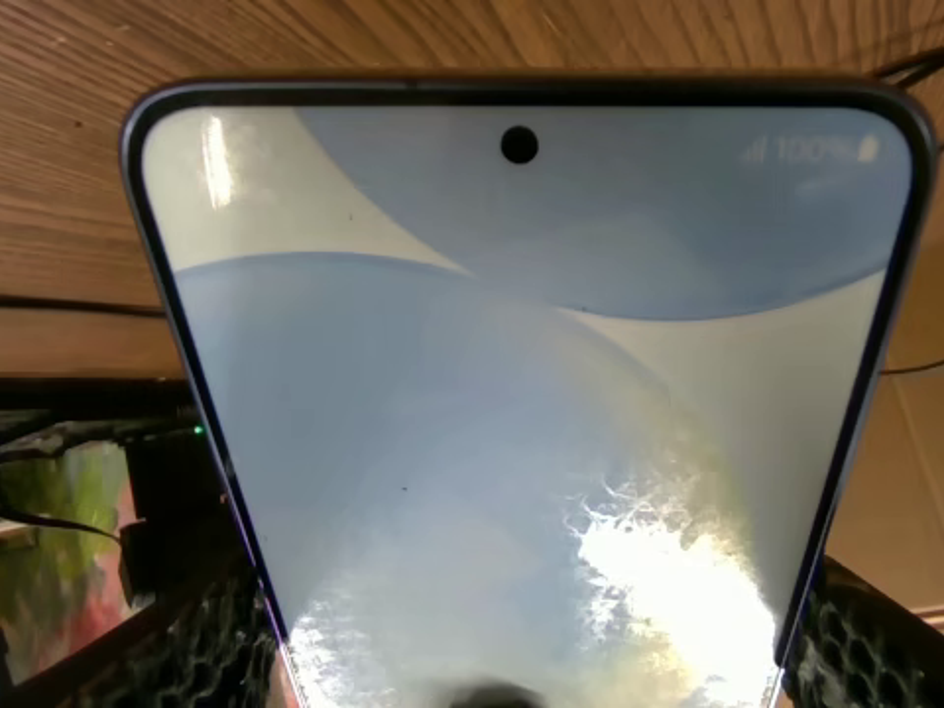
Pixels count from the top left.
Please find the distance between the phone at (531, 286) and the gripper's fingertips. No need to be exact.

About 0.05 m from the phone.

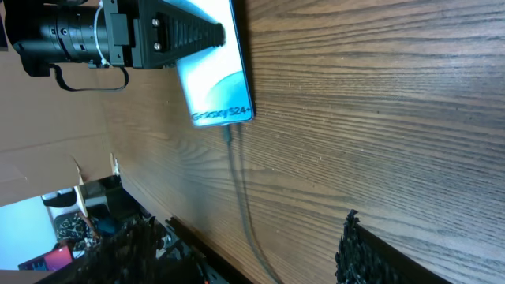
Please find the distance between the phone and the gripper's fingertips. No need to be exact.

About 0.23 m from the phone.

